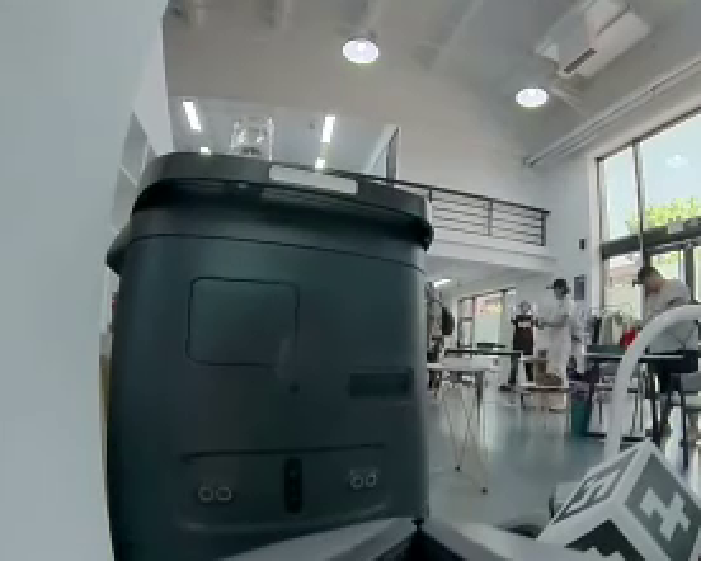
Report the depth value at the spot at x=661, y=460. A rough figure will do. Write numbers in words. Sixteen centimetres
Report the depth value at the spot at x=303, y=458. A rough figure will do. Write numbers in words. Fifty-five centimetres
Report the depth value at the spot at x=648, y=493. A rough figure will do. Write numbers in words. Fourteen centimetres
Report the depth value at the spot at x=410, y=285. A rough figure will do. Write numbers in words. Sixty-eight centimetres
